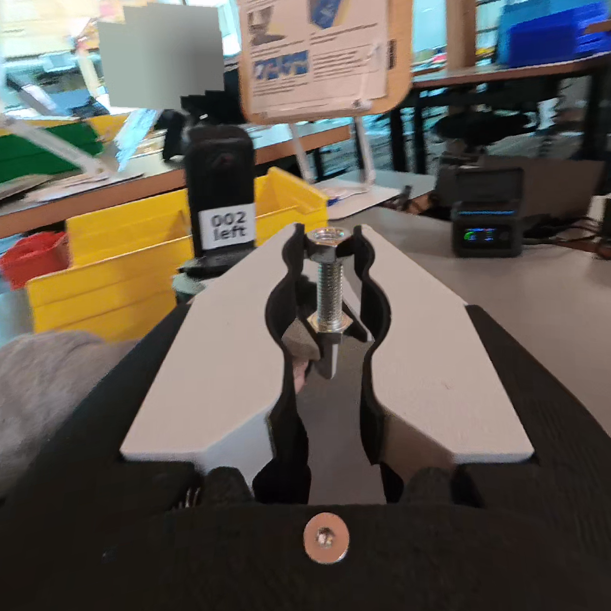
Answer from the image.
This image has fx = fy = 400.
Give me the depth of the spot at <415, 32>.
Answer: 4.013 m
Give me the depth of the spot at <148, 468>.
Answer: 0.067 m
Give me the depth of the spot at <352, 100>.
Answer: 0.587 m
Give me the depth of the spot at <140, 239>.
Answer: 0.552 m
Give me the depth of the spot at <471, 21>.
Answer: 2.396 m
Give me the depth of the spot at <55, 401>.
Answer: 0.282 m
